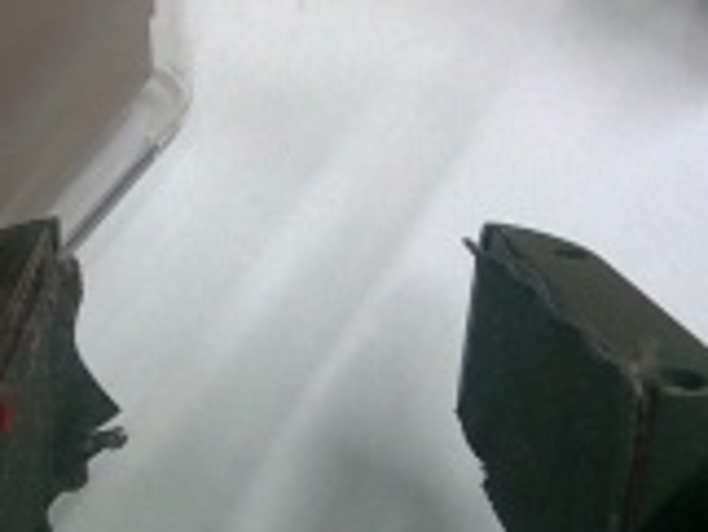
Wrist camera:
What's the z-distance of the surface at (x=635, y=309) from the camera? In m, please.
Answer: 0.082 metres.
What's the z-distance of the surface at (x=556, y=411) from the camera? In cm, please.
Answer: 8.0 centimetres.
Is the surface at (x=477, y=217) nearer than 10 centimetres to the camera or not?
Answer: No.
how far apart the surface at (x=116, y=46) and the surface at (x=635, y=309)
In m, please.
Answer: 0.077 metres.
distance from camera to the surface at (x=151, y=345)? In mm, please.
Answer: 126 millimetres.
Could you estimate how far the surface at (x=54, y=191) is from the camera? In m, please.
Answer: 0.126 metres.
